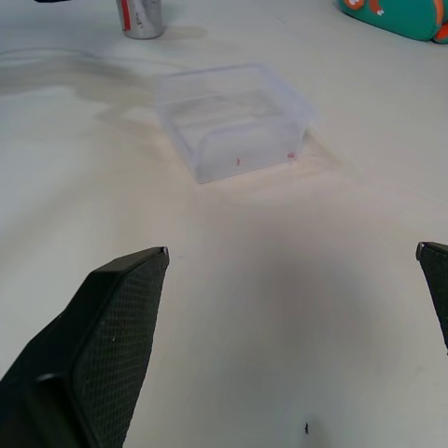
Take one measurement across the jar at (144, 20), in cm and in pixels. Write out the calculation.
Real size ≈ 5.1 cm
Edge pixels: (120, 20), (162, 20)
Apparent size = 162 - 120 = 42 px
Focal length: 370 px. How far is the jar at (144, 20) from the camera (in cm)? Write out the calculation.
Distance = focal length × real size / apparent size = 370 × 5.1 / 42 = 44.9 cm
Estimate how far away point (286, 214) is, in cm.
26.2
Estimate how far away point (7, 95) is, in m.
0.34
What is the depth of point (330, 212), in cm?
26.8
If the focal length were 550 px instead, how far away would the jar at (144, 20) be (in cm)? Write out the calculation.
Distance = focal length × real size / apparent size = 550 × 5.1 / 42 = 66.8 cm
